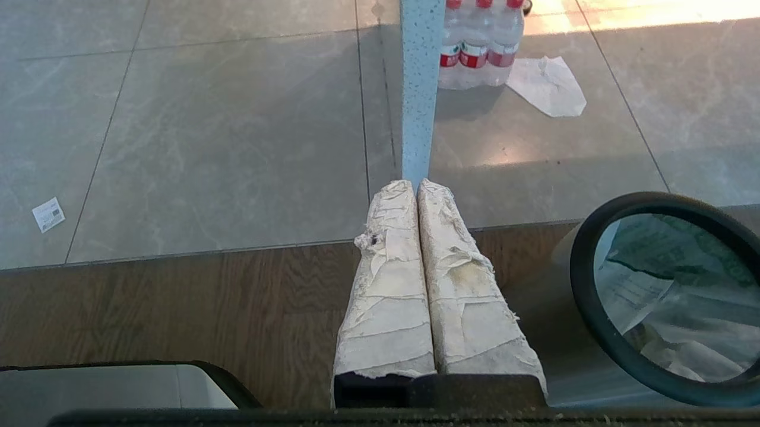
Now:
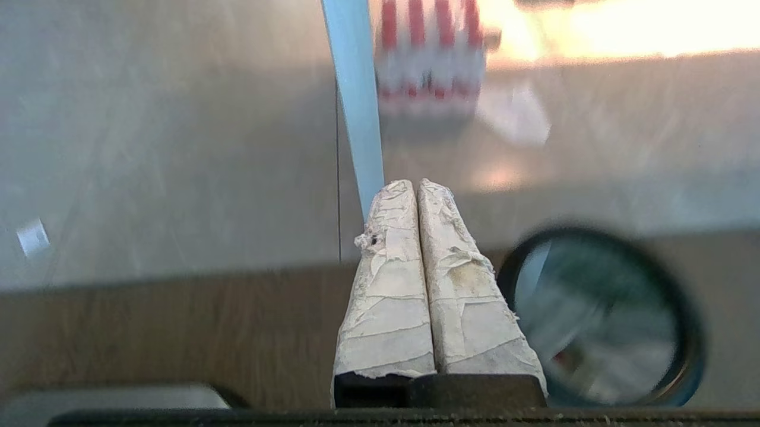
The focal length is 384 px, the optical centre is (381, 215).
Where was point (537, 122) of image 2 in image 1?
[572, 91]
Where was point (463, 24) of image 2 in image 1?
out of view
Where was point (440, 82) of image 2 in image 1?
[473, 48]
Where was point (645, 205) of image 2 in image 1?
[689, 179]
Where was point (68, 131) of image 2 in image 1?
[78, 104]
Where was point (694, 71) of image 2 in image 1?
[741, 36]
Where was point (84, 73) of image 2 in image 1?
[91, 42]
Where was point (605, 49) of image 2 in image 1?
[643, 14]
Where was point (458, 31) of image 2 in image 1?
out of view
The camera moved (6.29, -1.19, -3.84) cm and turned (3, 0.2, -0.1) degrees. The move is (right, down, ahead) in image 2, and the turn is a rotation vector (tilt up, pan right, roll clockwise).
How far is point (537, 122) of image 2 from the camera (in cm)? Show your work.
Same point in image 1: (572, 91)
Lens distortion: small
With the camera's turn undone = (572, 91) rotated by (-3, -0.2, 0.1) degrees = (568, 113)
Disparity in x = 568 - 537 = 31 px
Pixels from centre = 568 - 381 = 187 px
Depth = (focal length * move right - pixels from centre * move ahead) / disparity = (384 * 6.29 - 187 * (-3.84)) / 31 = (2415.36 - (-718.08)) / 31 = 3133.44 / 31 = 101.1 cm
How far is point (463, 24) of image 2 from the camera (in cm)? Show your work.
Same point in image 1: out of view, so can't triangulate
Depth ~ 85.6 cm
